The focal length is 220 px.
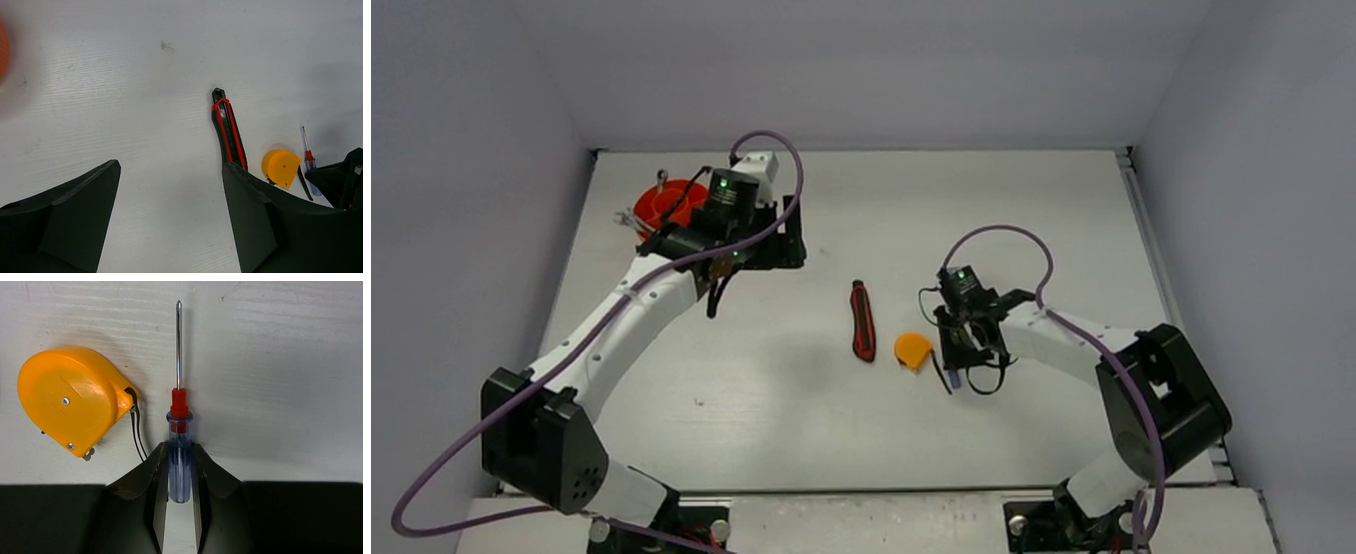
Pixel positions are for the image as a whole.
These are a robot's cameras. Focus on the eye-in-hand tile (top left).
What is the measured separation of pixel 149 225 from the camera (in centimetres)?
33.0

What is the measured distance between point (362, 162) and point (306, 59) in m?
0.193

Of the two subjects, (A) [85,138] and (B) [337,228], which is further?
(A) [85,138]

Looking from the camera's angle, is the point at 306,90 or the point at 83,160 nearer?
the point at 83,160

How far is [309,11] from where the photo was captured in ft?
1.201

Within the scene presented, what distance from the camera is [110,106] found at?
306mm

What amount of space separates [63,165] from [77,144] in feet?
0.114

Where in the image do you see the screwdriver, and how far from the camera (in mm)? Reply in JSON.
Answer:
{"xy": [308, 162], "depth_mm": 380}

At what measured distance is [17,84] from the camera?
280 mm

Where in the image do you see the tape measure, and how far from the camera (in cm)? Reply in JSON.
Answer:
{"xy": [281, 167], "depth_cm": 35.1}

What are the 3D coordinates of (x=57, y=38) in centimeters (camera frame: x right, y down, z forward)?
(-15.9, -13.1, 28.6)

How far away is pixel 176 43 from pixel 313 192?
340 millimetres

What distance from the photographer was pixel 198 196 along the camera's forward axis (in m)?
0.344

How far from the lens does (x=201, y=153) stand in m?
0.340

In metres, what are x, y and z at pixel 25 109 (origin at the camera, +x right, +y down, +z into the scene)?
(-0.198, -0.039, 0.283)

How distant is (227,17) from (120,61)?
175 millimetres

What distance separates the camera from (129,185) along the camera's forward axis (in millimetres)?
319

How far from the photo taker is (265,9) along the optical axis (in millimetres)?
348

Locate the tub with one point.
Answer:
[2, 52]

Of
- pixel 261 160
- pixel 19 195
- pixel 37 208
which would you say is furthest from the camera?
pixel 261 160
